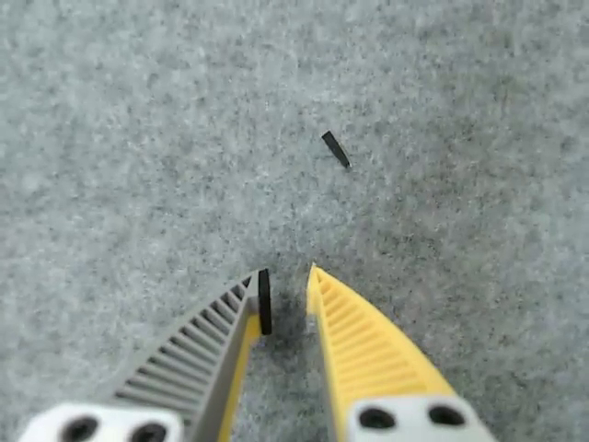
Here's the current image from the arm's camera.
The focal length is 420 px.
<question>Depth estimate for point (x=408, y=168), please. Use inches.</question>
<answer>The depth is 5 in.</answer>
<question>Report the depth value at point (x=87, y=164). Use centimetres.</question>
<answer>Roughly 12 cm.</answer>
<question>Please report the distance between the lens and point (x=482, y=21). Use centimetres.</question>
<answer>I'd estimate 13 cm.</answer>
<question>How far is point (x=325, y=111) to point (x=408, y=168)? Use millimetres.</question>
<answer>Around 31 mm.</answer>
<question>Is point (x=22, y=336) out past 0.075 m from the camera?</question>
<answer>yes</answer>
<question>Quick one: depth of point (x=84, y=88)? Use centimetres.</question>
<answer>Point (x=84, y=88) sits about 12 cm away.</answer>
